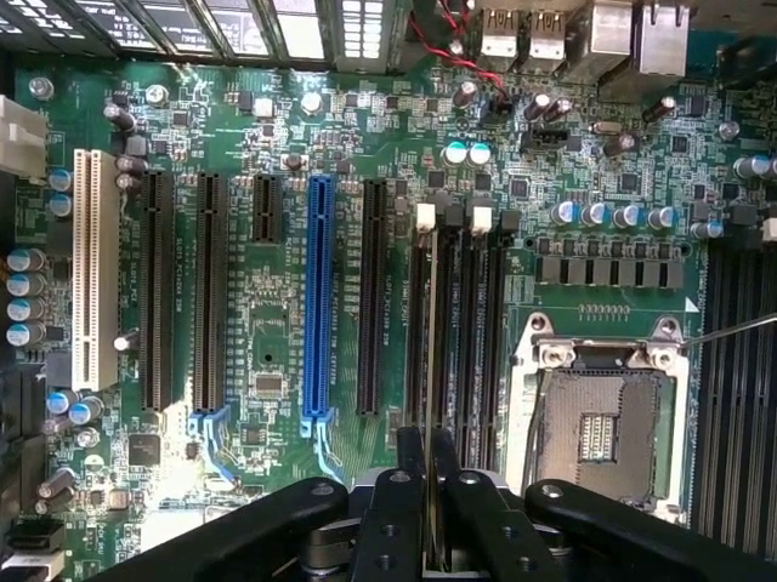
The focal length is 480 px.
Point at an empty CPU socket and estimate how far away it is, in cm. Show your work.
Position in the image: (601, 417)
Edge pixels: (519, 398), (684, 423)
Size in the image = √((684 - 519)² + (423 - 398)²) = 167 px
Actual size ≈ 7.2 cm
Depth = focal length × actual size / size in the image = 480 × 7.2 / 167 = 20.7 cm
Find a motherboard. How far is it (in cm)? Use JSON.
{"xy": [267, 365], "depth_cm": 18.8}
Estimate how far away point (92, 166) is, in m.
0.166
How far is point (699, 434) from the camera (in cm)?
20.1
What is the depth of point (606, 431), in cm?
19.7
